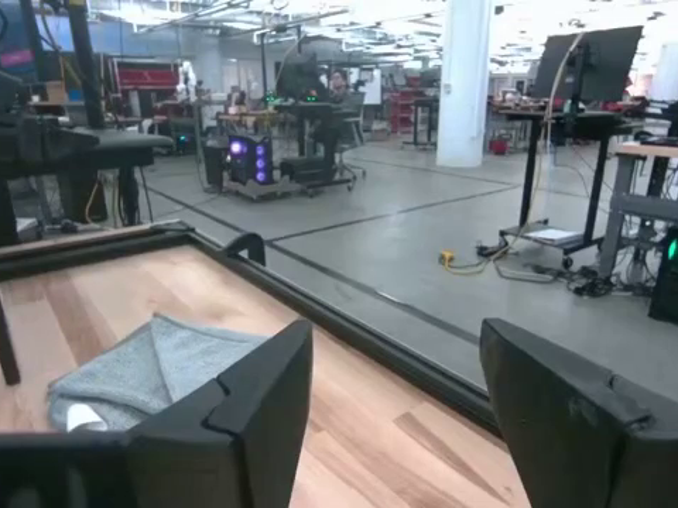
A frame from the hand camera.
Please find the distance between the cloth at 171,354 and the gripper's fingertips. [inches] Return JSON.
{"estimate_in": 14.6}
